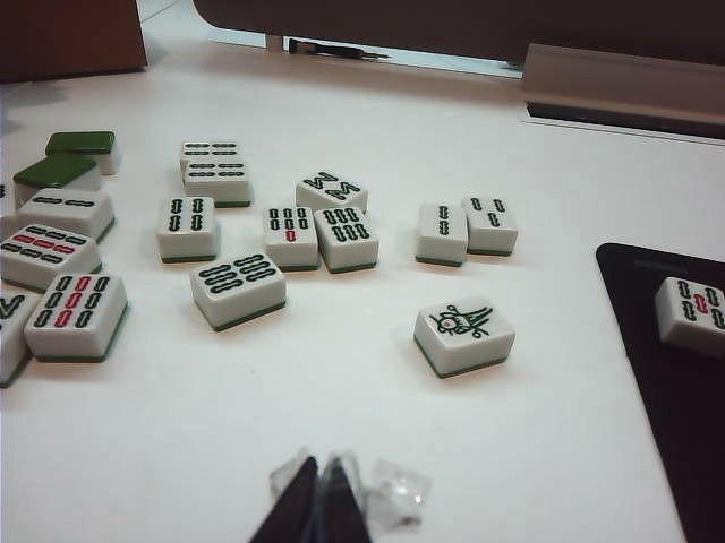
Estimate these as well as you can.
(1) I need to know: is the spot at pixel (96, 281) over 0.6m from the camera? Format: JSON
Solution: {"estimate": false}
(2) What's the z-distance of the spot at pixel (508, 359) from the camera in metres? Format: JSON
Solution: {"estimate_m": 0.280}
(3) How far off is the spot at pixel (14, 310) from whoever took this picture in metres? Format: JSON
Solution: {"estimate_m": 0.244}
